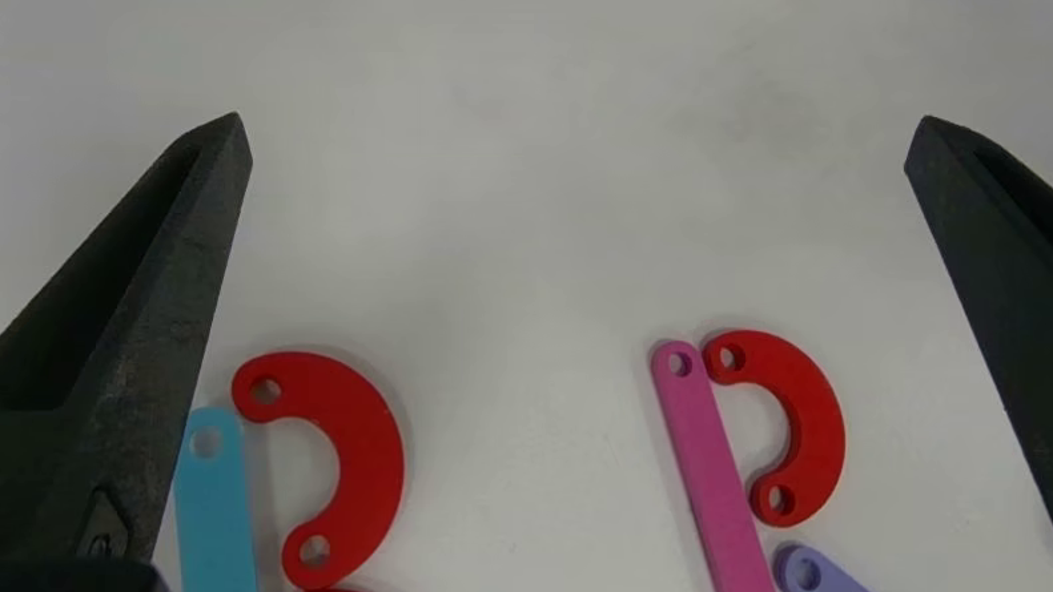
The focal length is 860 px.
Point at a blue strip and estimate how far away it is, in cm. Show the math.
Location: (210, 495)
Endpoints: (177, 526), (250, 519)
Size in pixels = sqrt((250 - 177)**2 + (526 - 519)**2) = 73 px
Physical size ~ 2.0 cm
Distance from the camera = focal length * physical size / size in pixels = 860 * 2.0 / 73 = 23.6 cm
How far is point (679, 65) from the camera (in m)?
0.359
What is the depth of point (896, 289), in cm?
34.2
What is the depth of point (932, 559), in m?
0.305
